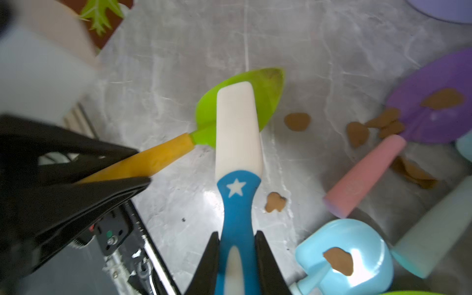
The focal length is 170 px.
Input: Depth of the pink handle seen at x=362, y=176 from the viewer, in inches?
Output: 6.6 in
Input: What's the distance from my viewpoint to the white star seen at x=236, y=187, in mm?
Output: 101 mm
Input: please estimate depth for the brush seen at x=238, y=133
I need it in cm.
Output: 12.5 cm
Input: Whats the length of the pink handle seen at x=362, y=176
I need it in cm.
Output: 10.5 cm
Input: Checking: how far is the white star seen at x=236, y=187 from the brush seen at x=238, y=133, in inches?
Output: 1.6 in
